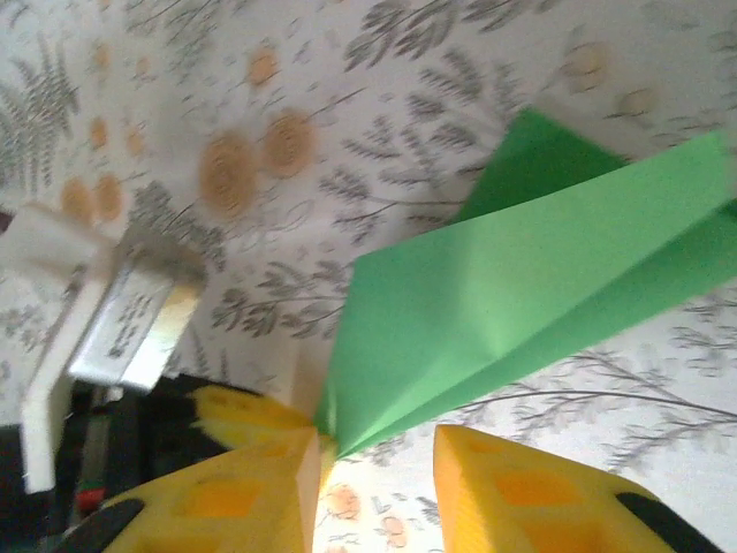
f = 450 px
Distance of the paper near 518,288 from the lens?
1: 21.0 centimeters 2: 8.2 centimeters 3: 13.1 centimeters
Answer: 3
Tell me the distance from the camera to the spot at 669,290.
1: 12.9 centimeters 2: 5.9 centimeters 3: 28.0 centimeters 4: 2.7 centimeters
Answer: 1
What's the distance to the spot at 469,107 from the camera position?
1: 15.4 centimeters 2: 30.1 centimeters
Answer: 1
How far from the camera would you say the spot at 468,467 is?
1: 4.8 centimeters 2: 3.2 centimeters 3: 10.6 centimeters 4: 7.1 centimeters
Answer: 4
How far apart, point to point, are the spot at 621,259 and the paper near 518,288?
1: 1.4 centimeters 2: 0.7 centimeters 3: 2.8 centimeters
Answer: 3
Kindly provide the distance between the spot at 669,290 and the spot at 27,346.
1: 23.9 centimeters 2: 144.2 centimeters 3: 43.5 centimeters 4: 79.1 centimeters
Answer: 3
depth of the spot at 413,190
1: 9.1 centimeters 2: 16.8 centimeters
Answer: 2
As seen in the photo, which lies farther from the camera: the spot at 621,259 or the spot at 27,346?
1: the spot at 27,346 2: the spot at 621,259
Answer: 1
